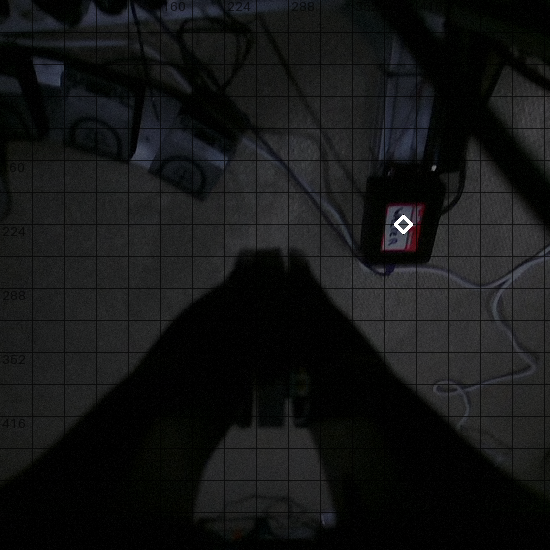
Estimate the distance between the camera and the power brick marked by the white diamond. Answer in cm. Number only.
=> 58.4
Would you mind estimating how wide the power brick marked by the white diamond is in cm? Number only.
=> 10.5
